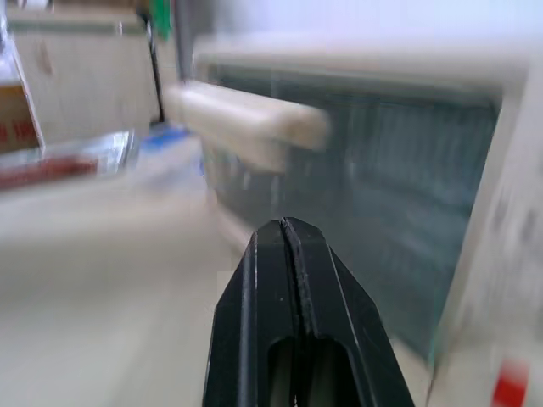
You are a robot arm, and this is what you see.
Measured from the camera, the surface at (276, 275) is 6.7 centimeters away.
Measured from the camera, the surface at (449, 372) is 17.3 centimeters away.
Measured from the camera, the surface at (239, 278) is 6.9 centimeters away.
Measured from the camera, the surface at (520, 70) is 12.4 centimeters away.
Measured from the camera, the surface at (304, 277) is 6.6 centimeters away.
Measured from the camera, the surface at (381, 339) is 5.9 centimeters away.
